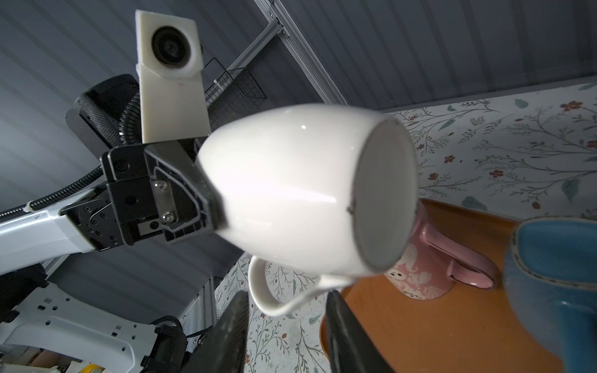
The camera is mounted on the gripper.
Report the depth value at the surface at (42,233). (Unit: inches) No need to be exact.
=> 9 in.
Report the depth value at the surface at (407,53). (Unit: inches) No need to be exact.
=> 19 in.
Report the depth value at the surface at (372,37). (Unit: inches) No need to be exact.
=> 20 in.
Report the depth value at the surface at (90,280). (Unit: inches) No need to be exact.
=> 23 in.
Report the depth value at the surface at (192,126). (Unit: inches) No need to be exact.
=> 6 in.
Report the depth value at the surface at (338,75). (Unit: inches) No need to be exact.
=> 27 in.
